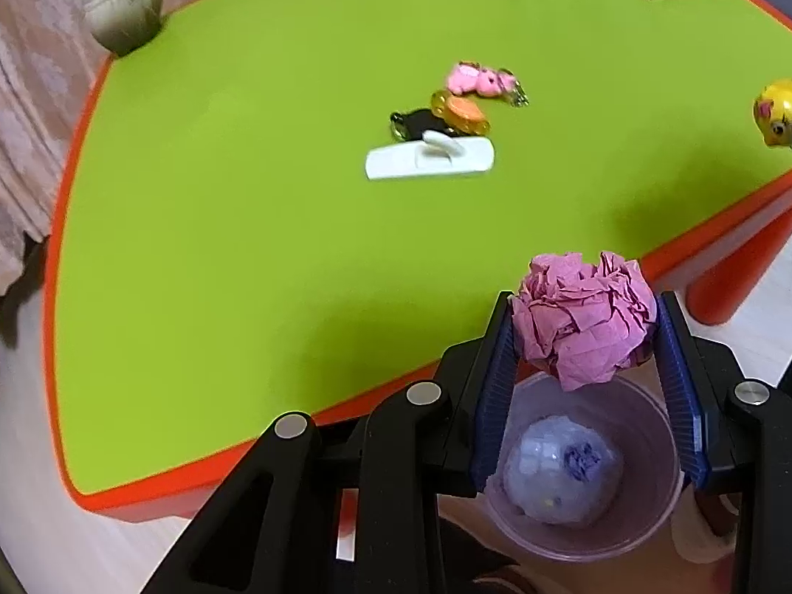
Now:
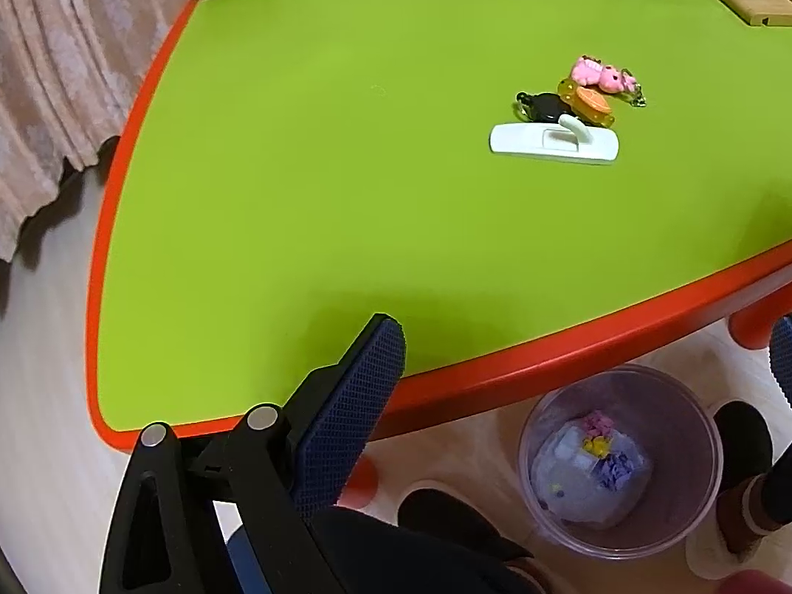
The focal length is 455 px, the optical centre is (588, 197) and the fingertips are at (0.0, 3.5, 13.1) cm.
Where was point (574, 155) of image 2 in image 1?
[447, 170]
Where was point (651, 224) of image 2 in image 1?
[529, 230]
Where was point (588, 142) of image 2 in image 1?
[460, 155]
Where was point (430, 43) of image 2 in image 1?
[315, 73]
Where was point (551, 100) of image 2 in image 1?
[424, 116]
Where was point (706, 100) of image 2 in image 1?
[595, 87]
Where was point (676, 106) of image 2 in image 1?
[562, 98]
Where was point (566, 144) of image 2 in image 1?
[439, 160]
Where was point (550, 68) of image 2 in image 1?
[430, 79]
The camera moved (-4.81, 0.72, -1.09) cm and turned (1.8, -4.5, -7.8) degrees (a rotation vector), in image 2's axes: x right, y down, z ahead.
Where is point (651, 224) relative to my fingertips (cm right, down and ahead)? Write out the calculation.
Match in image 1: (529, 230)
Lens distortion: small
With the camera's turn undone = (529, 230) rotated by (-1.8, 4.5, 7.8) degrees = (560, 238)
Disparity in x = 560 − 651 = -91 px
Pixels from centre = 560 − 588 = -28 px
Depth = (focal length × move right − pixels from centre × move ahead) / disparity = (455 × (-4.81) − (-28) × (-1.09)) / (-91) = (-2188.55 − 30.52) / (-91) = -2219.07 / (-91) = 24.4 cm
Right of the camera = (x − centre x) × depth / focal length = (651 − 588) × 24.4 / 455 = 3.4 cm
Down from the camera = (y − centre y) × depth / focal length = (224 − 197) × 24.4 / 455 = 1.4 cm
From the fingertips = (right, down, depth) − fingertips = (3.4, 1.4, 24.4) − (0.0, 3.5, 13.1) = (3.4, -2.1, 11.3) cm
Would closing now pinch that exact spot? no
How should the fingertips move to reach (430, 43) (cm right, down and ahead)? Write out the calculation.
Match in image 1: (315, 73)
Lens distortion: too large to triangulate
Depth ≈ 31.4 cm
Right of the camera ≈ -11.9 cm
Down from the camera ≈ -11.5 cm
From the fingertips = (right, down, depth) − fingertips = (-11.9, -11.5, 31.4) − (0.0, 3.5, 13.1) = (-11.9, -15.0, 18.3) cm
Would closing now pinch that exact spot? no
